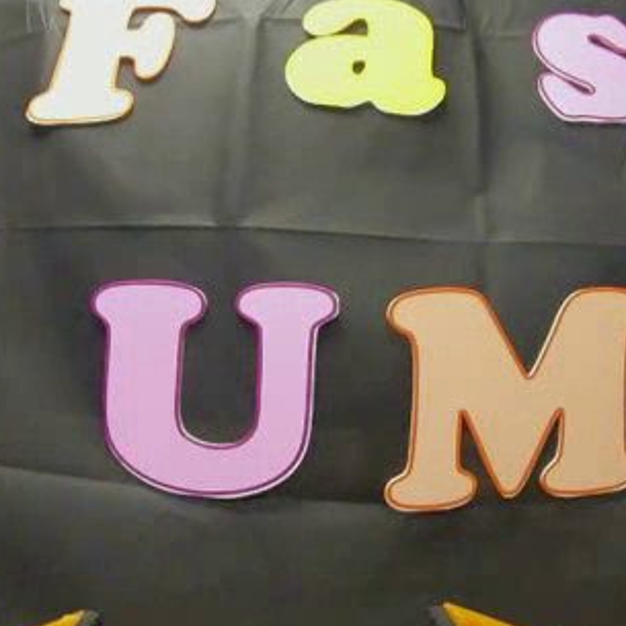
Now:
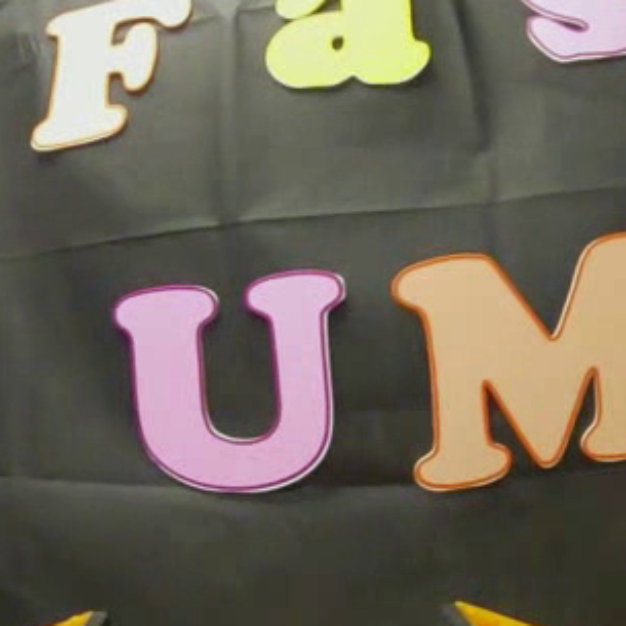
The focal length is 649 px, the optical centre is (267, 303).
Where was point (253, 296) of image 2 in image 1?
[244, 302]
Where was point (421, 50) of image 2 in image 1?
[438, 87]
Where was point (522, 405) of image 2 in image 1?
[492, 436]
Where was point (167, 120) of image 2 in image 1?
[175, 113]
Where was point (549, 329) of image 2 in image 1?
[525, 368]
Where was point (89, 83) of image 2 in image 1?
[97, 63]
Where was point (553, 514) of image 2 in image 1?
[507, 542]
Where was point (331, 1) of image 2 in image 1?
[358, 24]
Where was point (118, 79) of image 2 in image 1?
[129, 64]
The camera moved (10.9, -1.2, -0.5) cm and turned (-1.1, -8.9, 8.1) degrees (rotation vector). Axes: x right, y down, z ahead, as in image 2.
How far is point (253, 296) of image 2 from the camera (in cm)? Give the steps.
In image 1: (244, 302)
Lens distortion: small
With the camera's turn undone = (244, 302) rotated by (1.1, 8.9, -8.1) degrees = (344, 286)
Parallax in x = 344 - 253 = 91 px
Pixels from centre = 344 - 267 = 77 px
Depth = (focal length · move right - pixels from centre · move ahead) / parallax = (649 · 10.9 - 77 · (-0.5)) / 91 = (7074.1 - (-38.5)) / 91 = 7112.6 / 91 = 78.2 cm
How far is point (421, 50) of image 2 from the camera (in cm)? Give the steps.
In image 1: (438, 87)
Lens distortion: too large to triangulate
Depth ≈ 82.0 cm
